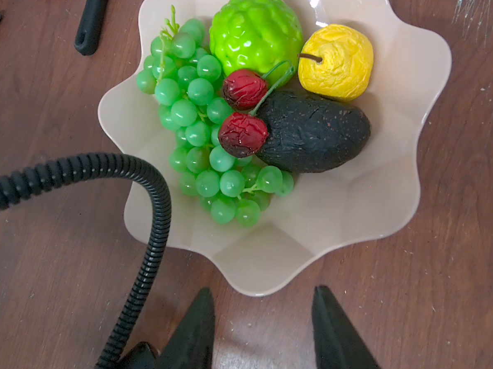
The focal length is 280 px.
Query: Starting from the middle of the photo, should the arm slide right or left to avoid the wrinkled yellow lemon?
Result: left
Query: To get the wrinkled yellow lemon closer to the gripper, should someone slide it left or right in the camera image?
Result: left
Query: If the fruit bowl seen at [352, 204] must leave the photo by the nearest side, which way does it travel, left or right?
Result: right
